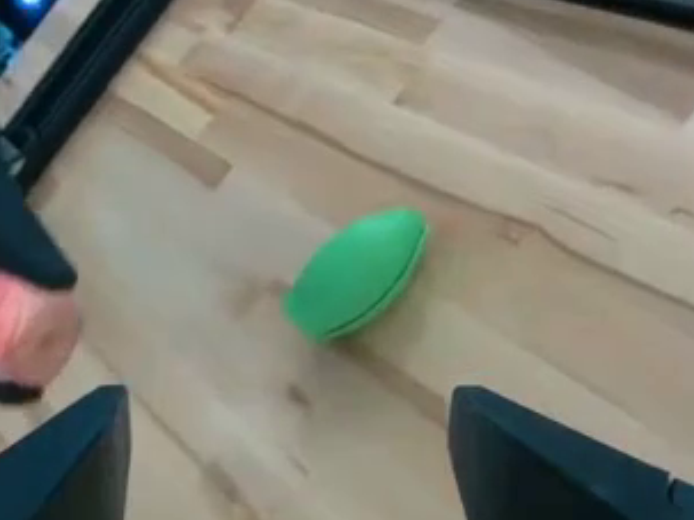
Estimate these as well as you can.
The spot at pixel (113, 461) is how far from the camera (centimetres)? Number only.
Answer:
8.7
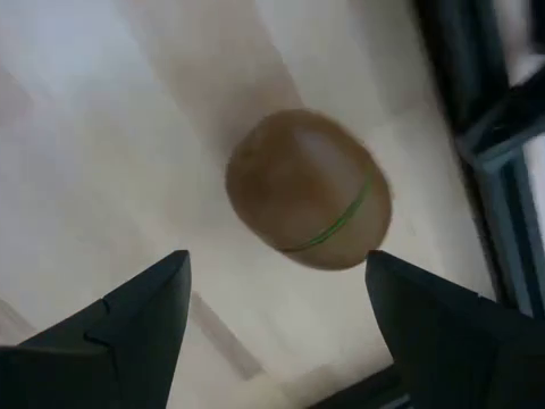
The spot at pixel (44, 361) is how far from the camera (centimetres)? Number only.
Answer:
3.9
